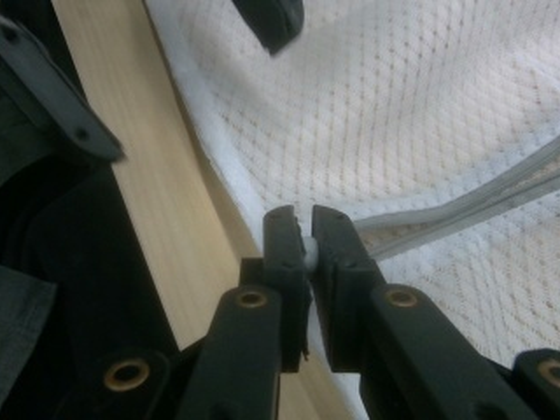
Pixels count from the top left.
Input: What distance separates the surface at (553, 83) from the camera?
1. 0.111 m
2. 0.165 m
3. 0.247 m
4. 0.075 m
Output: 2
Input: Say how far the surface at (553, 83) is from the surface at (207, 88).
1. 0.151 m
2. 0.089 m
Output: 1
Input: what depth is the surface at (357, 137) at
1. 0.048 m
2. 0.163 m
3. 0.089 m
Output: 2
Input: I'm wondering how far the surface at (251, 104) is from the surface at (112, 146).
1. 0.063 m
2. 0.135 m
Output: 1
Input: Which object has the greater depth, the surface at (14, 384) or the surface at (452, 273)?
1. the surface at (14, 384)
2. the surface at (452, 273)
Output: 1
